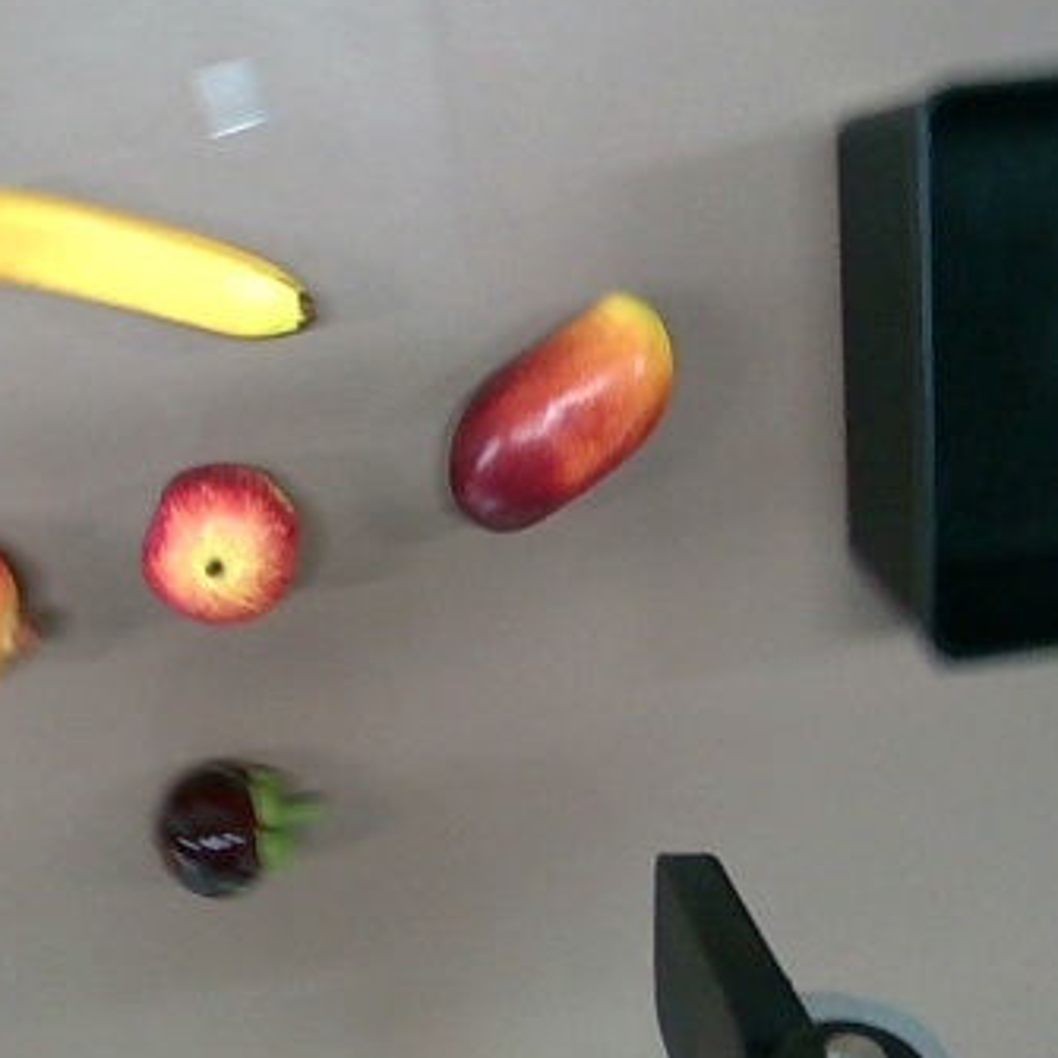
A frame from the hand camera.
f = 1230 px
If this image were displayed mirrored, would the banana show up on the left or right half? right
Would the banana appear on the left or right if this photo were shown mirrored? right
